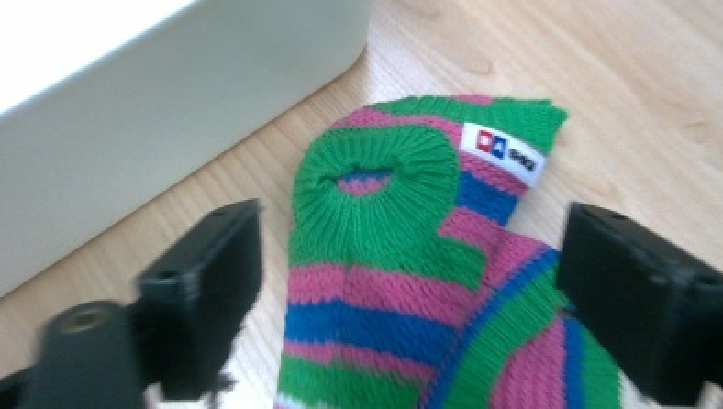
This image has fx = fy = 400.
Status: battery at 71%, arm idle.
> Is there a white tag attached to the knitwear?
Yes, there is
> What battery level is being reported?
The battery is reported at 71%.
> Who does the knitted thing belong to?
Can't tell from the photo
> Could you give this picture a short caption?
A stripy green, pink and blue knitted item lies on a wooden surface between two dark gripper fingers.
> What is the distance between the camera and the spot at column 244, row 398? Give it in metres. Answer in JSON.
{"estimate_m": 0.157}
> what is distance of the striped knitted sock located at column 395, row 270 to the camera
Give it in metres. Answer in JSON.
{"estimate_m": 0.141}
